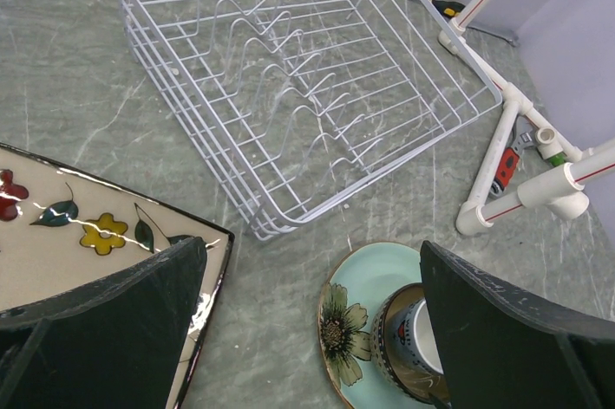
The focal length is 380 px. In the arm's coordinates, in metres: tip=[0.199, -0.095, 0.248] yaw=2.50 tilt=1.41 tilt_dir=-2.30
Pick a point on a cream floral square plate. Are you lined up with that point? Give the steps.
Cream floral square plate: at (58, 227)
Spot straight below the gripper: (205, 328)
Gap right in the picture ≈ -0.125 m
Gap up in the picture ≈ 0.065 m
Picture right, in the arm's axes = (cos(yaw), sin(yaw)) = (cos(2.50), sin(2.50)) = (-0.801, 0.598)
Picture up, in the arm's axes = (-sin(yaw), cos(yaw)) = (-0.598, -0.801)
Move = gap right × picture right + gap up × picture up = -0.125 × (-0.801, 0.598) + 0.065 × (-0.598, -0.801) = (0.061, -0.127) m
New position = tip + move = (0.199, -0.095) + (0.061, -0.127) = (0.260, -0.222) m
Distance to move = √(0.061² + (-0.127)²) = 0.141 m
Lined up (within 0.02 m)? 0.141 ≥ 0.02, so no
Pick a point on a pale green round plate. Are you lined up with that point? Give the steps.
Pale green round plate: at (380, 268)
Spot straight below the gripper: (205, 328)
Gap right in the picture ≈ 0.191 m
Gap up in the picture ≈ 0.088 m
Picture right, in the arm's axes = (cos(yaw), sin(yaw)) = (cos(2.50), sin(2.50)) = (-0.801, 0.598)
Picture up, in the arm's axes = (-sin(yaw), cos(yaw)) = (-0.598, -0.801)
Move = gap right × picture right + gap up × picture up = 0.191 × (-0.801, 0.598) + 0.088 × (-0.598, -0.801) = (-0.206, 0.044) m
New position = tip + move = (0.199, -0.095) + (-0.206, 0.044) = (-0.007, -0.051) m
Distance to move = √((-0.206)² + 0.044²) = 0.211 m
Lined up (within 0.02 m)? 0.211 ≥ 0.02, so no
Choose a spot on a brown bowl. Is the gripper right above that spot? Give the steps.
Brown bowl: at (418, 383)
Spot straight below the gripper: (205, 328)
Gap right in the picture ≈ 0.189 m
Gap up in the picture ≈ -0.039 m
Picture right, in the arm's axes = (cos(yaw), sin(yaw)) = (cos(2.50), sin(2.50)) = (-0.801, 0.598)
Picture up, in the arm's axes = (-sin(yaw), cos(yaw)) = (-0.598, -0.801)
Move = gap right × picture right + gap up × picture up = 0.189 × (-0.801, 0.598) + (-0.039) × (-0.598, -0.801) = (-0.128, 0.144) m
New position = tip + move = (0.199, -0.095) + (-0.128, 0.144) = (0.071, 0.049) m
Distance to move = √((-0.128)² + 0.144²) = 0.193 m
Lined up (within 0.02 m)? 0.193 ≥ 0.02, so no
